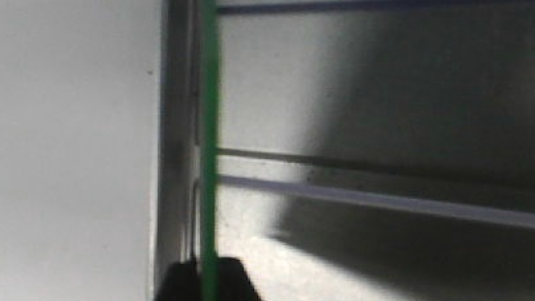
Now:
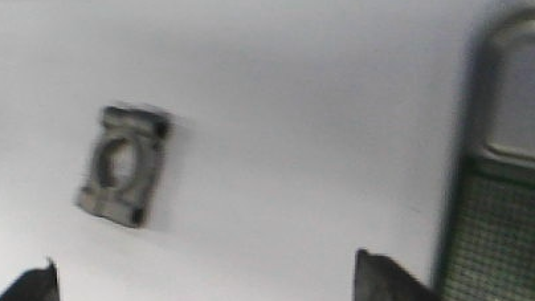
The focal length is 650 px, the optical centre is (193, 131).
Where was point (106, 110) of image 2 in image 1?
out of view
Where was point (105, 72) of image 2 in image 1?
out of view
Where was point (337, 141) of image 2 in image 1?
[66, 15]
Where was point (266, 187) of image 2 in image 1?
[10, 89]
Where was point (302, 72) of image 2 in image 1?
out of view
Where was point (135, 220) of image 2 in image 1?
out of view
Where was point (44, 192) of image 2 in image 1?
out of view
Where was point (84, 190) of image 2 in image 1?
out of view
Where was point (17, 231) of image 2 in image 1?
out of view
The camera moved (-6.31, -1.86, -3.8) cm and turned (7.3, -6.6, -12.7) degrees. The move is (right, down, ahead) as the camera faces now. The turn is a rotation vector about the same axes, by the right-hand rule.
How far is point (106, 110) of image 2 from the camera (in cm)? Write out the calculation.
In image 1: out of view, so can't triangulate
Estimated depth ≈ 31.3 cm
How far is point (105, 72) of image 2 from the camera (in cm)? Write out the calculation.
In image 1: out of view, so can't triangulate
Estimated depth ≈ 33.6 cm
